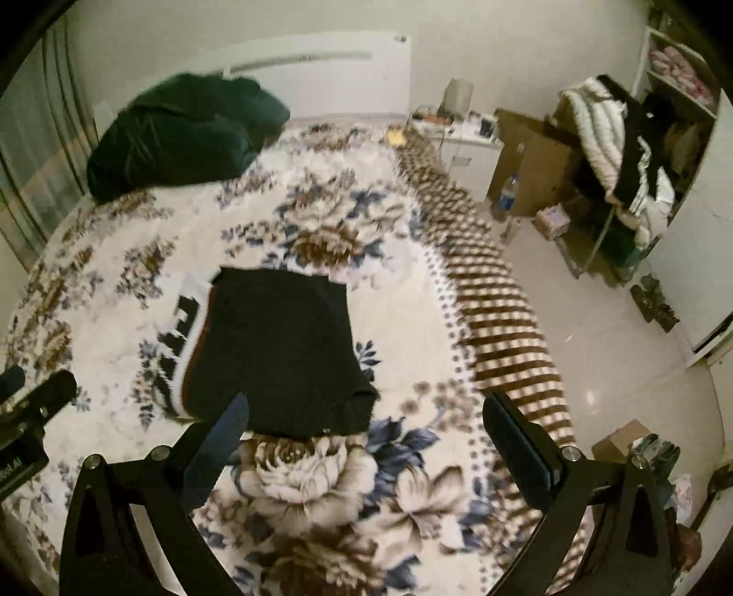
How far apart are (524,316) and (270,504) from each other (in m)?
0.404

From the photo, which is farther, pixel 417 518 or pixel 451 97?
pixel 451 97

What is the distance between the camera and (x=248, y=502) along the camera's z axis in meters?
0.225

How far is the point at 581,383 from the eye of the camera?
2.660 feet

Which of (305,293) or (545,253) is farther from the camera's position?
(545,253)

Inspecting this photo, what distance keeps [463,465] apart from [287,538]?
0.200 metres

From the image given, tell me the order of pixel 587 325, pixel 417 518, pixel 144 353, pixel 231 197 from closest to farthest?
pixel 417 518 < pixel 144 353 < pixel 231 197 < pixel 587 325

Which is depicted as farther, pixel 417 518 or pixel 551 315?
pixel 551 315

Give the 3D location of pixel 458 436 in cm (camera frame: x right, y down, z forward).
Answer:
(10.1, 13.6, 27.4)

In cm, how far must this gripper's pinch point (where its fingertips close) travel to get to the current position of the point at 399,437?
17.8

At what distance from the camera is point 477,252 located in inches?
17.25

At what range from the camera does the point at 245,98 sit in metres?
0.675

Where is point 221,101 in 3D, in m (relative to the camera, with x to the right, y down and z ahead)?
(-0.449, -0.656, 0.610)

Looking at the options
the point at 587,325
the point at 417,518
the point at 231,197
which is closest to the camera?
the point at 417,518

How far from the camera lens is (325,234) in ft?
1.488

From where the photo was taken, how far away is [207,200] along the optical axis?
528mm

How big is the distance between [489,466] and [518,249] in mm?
1173

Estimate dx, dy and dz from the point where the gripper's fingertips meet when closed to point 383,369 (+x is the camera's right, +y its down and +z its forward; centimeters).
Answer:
(2.0, 3.1, 19.2)

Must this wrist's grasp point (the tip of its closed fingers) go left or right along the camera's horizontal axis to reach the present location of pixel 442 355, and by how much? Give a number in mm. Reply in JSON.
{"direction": "right", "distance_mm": 93}

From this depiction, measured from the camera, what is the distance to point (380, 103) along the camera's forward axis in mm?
1024

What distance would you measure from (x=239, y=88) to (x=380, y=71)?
62.3 centimetres

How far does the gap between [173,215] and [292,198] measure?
285 mm

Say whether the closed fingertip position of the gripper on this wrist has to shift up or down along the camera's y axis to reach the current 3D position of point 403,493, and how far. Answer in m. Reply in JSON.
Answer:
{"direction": "down", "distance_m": 0.146}

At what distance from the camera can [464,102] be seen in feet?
3.456

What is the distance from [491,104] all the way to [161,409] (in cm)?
176.8

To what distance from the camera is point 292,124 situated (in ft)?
2.660

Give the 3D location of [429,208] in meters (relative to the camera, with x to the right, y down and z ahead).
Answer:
(0.122, -0.196, 0.503)
